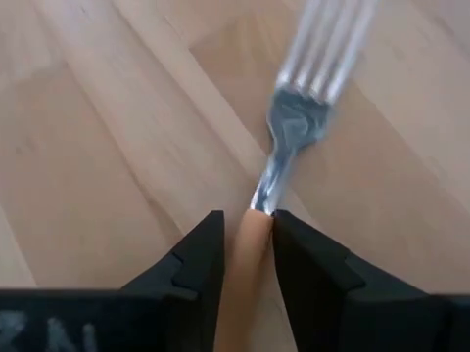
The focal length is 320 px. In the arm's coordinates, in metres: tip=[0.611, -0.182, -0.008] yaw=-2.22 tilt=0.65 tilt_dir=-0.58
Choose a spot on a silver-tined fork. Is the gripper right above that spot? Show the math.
Silver-tined fork: pixel (298, 112)
Spot straight below the gripper: (248, 230)
Gap right in the picture: about 0.017 m
Gap up in the picture: about 0.037 m
Picture right, in the arm's axes = (cos(yaw), sin(yaw)) = (cos(-2.22), sin(-2.22)) = (-0.605, -0.797)
Picture up, in the arm's axes = (-sin(yaw), cos(yaw)) = (0.797, -0.605)
Move = gap right * picture right + gap up * picture up = 0.017 * (-0.605, -0.797) + 0.037 * (0.797, -0.605) = (0.019, -0.036) m
Target = tip + move = (0.611, -0.182) + (0.019, -0.036) = (0.630, -0.218) m
Length of the move = sqrt(0.019^2 + (-0.036)^2) = 0.041 m
Lined up (within 0.02 m)? 0.041 >= 0.02, so no
